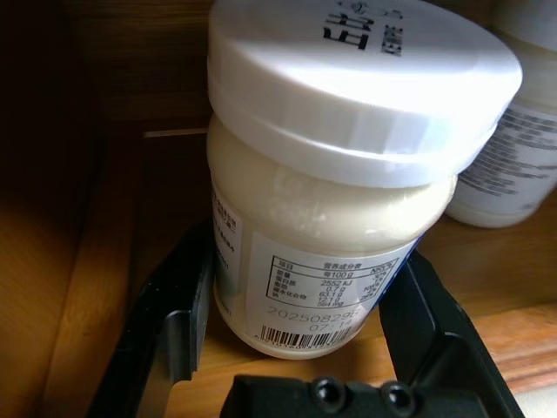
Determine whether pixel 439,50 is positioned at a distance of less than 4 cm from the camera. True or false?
False
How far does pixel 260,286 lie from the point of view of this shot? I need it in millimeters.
The depth is 78 mm.
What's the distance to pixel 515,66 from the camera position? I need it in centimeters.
About 6.1 cm.
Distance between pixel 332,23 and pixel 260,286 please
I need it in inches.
That's roughly 2.2 in.
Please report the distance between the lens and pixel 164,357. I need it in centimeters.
I'd say 6.8 cm.
